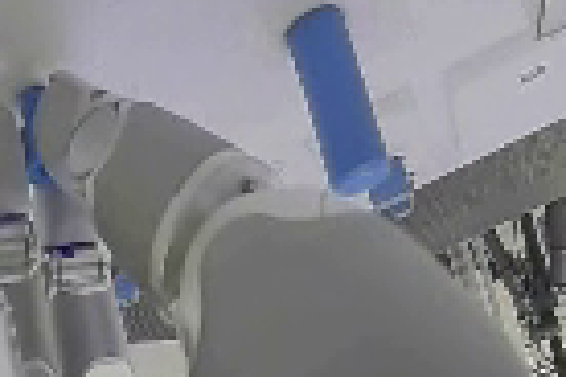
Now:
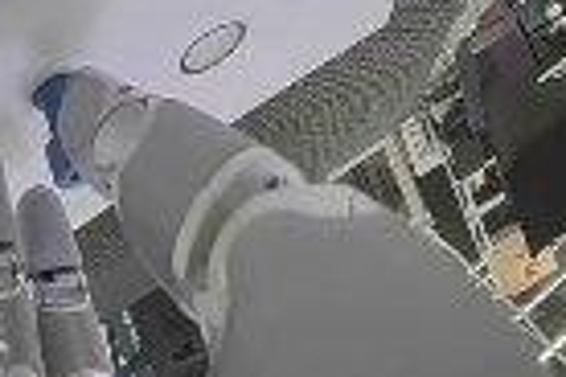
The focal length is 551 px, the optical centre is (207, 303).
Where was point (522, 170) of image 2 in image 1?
out of view
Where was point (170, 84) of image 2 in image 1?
[565, 84]
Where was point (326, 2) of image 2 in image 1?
out of view
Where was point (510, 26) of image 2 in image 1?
out of view
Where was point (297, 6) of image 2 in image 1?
out of view
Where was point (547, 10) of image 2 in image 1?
out of view
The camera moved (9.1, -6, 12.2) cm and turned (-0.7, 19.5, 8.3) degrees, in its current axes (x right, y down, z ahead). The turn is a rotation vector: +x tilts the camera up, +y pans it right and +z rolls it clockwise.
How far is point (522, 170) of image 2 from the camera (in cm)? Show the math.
Same point in image 1: out of view, so can't triangulate
Estimated depth ≈ 286.2 cm
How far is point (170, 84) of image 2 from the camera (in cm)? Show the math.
Same point in image 1: (565, 84)
Lens distortion: too large to triangulate
Estimated depth ≈ 16.2 cm
